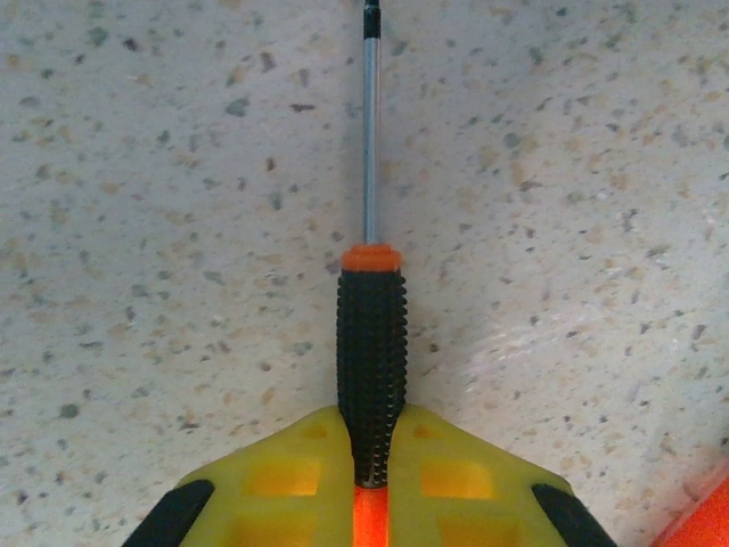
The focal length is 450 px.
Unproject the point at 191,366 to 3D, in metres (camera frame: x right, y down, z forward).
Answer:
(-0.035, 0.019, 0.091)

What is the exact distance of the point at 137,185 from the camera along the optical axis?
83 mm

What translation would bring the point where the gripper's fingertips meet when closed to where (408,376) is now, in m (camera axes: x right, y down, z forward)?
(0.008, -0.012, 0.001)

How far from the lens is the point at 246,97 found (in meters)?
0.081

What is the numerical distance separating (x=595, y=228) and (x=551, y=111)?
2.5 centimetres

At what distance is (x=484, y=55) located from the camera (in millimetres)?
83

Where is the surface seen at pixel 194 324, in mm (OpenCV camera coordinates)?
(-34, 10, 89)

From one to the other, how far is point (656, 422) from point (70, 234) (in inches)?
5.14

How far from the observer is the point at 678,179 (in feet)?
0.293

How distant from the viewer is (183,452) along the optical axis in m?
0.094

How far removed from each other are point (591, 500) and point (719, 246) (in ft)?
0.208

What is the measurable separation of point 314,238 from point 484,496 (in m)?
0.053

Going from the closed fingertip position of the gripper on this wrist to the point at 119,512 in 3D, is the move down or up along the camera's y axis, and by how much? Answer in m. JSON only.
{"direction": "down", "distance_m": 0.018}

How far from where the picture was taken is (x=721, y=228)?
0.092 metres

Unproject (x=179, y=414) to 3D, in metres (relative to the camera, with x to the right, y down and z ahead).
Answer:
(-0.039, 0.030, 0.093)

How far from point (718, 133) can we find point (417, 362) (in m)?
0.076

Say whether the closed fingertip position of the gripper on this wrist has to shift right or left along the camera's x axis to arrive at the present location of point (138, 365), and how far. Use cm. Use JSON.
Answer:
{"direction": "left", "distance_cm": 4.7}

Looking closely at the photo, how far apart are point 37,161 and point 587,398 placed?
4.78 inches

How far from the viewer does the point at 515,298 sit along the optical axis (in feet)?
0.302

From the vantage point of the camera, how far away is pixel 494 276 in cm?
9.1

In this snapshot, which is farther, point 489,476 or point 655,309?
point 655,309

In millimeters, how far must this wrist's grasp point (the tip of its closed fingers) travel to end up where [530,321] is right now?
41

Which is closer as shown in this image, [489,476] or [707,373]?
[489,476]

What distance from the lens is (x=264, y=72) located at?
0.081 metres
